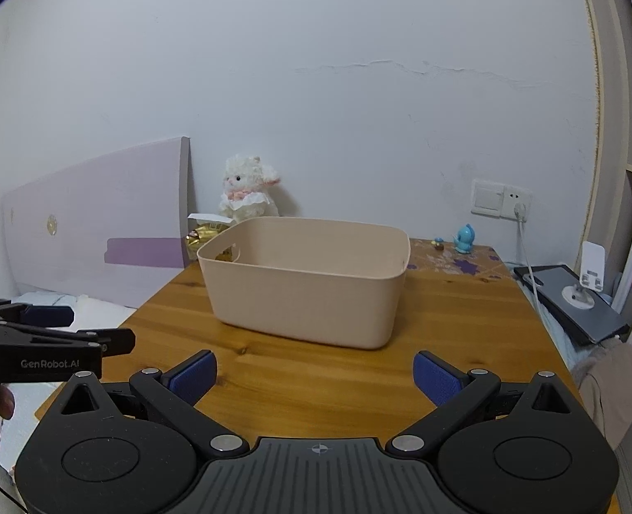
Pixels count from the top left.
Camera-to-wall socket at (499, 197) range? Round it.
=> approximately 70 cm
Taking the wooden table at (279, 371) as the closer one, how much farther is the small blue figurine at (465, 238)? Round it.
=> approximately 32 cm
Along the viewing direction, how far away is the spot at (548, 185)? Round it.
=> approximately 65 cm
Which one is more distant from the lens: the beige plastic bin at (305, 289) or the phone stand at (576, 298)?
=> the phone stand
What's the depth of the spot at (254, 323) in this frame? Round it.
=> approximately 43 cm
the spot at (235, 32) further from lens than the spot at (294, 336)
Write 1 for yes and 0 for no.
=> 1
